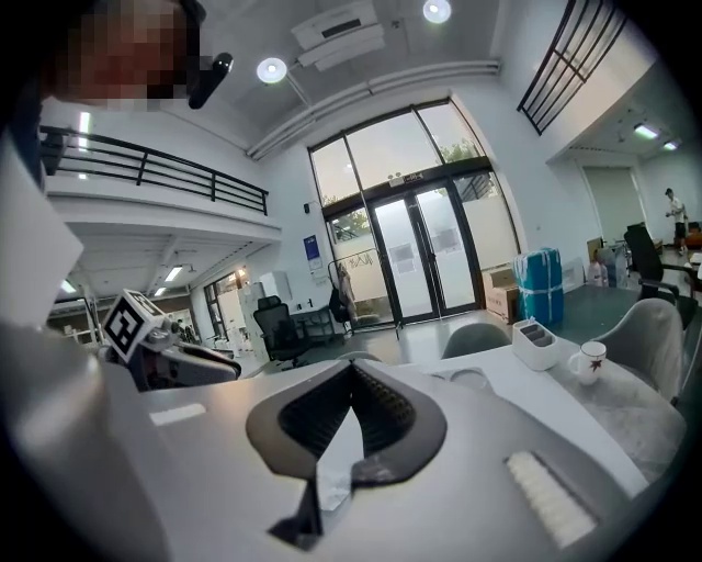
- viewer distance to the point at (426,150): 2.49 m.
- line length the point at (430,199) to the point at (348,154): 1.93 m.
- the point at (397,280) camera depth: 2.93 m.
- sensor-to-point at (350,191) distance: 3.05 m.
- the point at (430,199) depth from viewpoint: 2.60 m.
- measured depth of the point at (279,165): 3.25 m.
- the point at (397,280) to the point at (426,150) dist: 2.50 m.
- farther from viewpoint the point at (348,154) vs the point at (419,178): The point at (348,154).
